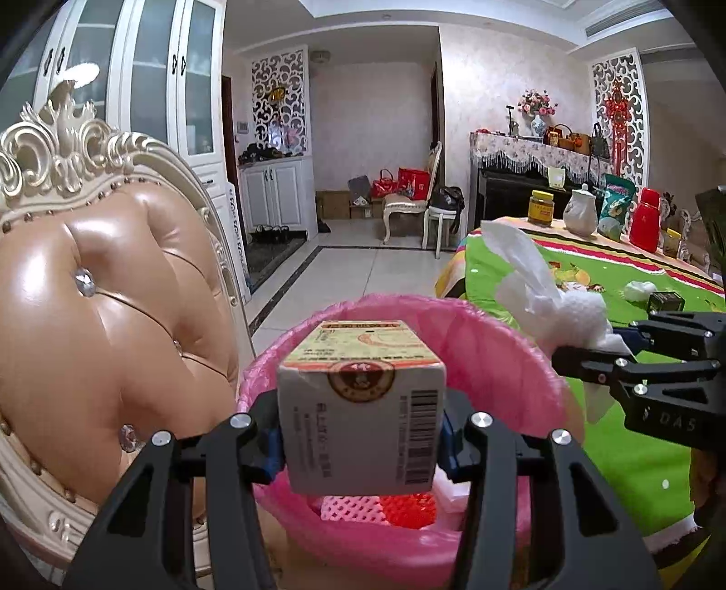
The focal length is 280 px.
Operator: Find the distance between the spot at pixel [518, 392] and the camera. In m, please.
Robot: 0.20
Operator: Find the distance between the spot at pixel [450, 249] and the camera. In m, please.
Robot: 2.67
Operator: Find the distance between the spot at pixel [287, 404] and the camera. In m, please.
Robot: 0.08
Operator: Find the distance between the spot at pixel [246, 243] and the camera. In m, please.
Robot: 3.13
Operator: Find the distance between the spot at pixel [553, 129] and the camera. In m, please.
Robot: 1.89
